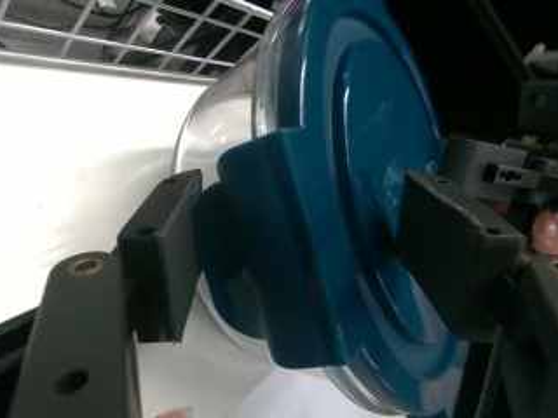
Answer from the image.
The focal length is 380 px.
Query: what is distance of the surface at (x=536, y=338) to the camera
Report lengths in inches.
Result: approx. 2.5 in
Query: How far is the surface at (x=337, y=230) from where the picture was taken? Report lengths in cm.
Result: approx. 9.9 cm
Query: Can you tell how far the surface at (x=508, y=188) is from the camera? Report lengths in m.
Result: approx. 0.170 m
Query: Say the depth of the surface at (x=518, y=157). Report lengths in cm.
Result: approx. 16.6 cm
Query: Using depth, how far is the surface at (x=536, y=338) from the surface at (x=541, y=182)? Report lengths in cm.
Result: approx. 13.1 cm
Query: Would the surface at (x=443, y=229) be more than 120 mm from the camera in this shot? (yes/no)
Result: no
